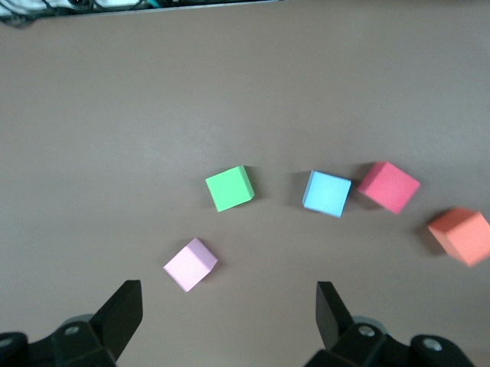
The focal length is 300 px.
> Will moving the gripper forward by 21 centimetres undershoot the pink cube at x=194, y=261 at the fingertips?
yes
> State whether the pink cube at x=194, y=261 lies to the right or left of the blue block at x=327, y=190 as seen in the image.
left
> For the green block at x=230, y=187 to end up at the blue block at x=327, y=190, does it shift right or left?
right
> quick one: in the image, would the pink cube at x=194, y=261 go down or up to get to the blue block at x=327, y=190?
up
